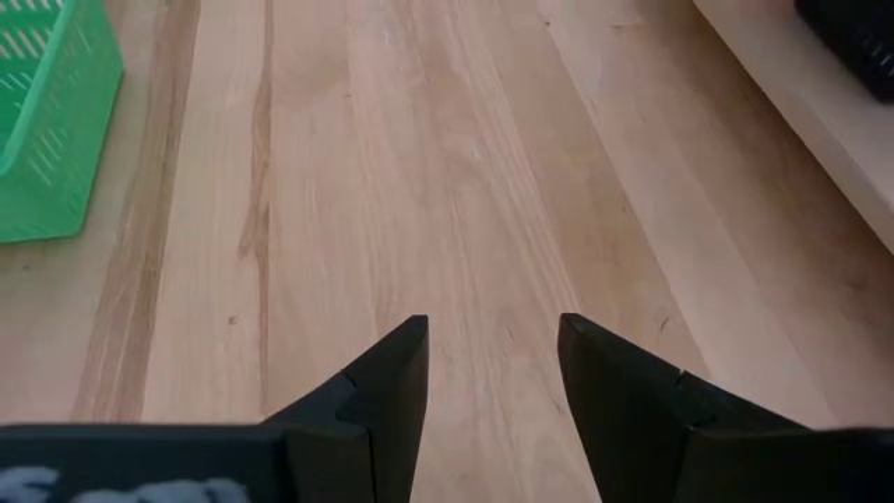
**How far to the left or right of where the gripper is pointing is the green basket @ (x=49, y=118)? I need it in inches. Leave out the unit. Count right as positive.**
-7.1

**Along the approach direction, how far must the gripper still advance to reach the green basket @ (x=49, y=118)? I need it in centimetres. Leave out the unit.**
10.4

